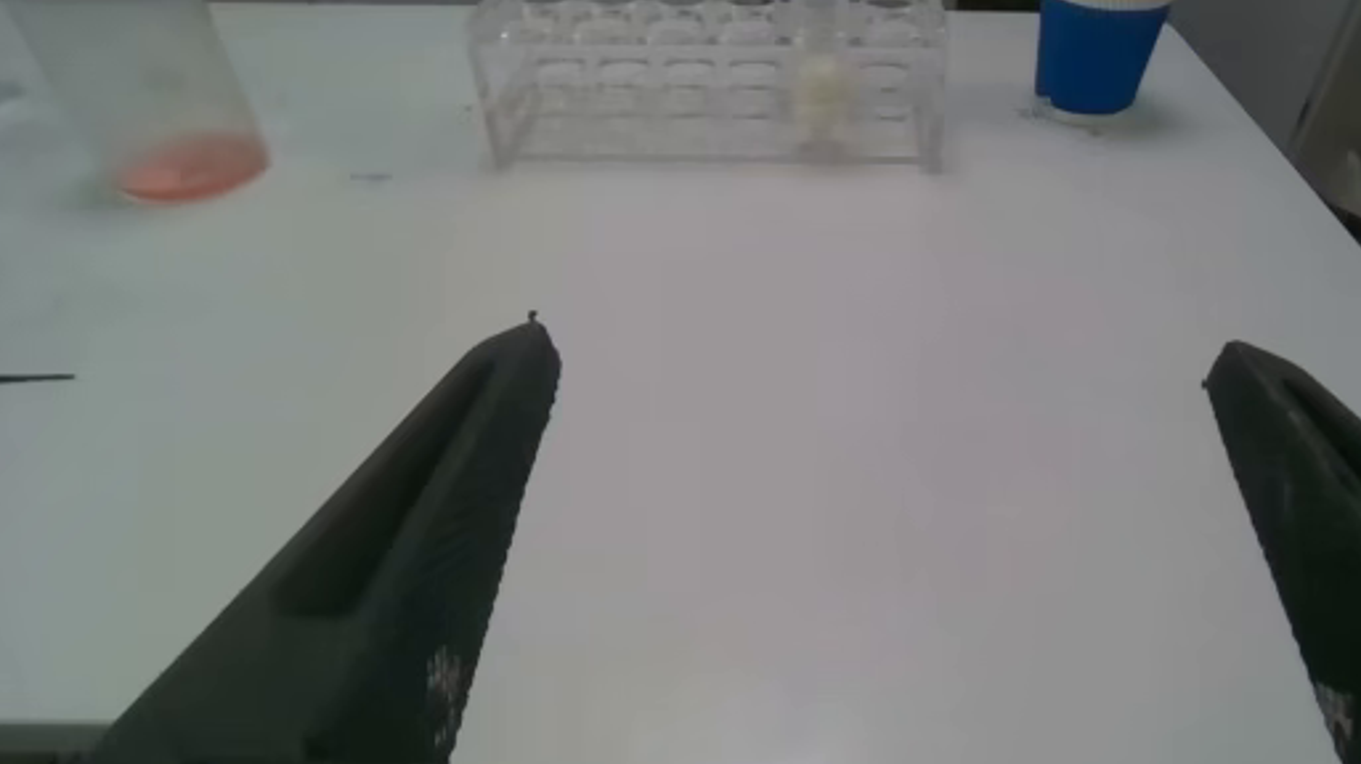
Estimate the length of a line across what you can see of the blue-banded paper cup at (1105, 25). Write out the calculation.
Actual size: about 6.3 cm
Edges: (1042, 22), (1161, 28)
Apparent size = sqrt((1161 - 1042)^2 + (28 - 22)^2) = 119 px
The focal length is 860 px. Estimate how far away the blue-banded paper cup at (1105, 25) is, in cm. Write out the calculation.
Depth = focal length * actual size / apparent size = 860 * 6.3 / 119 = 45.5 cm
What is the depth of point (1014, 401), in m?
0.327
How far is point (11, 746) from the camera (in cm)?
22.9
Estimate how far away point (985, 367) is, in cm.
34.2
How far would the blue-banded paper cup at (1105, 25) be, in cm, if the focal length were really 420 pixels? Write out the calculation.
Depth = focal length * actual size / apparent size = 420 * 6.3 / 119 = 22.2 cm
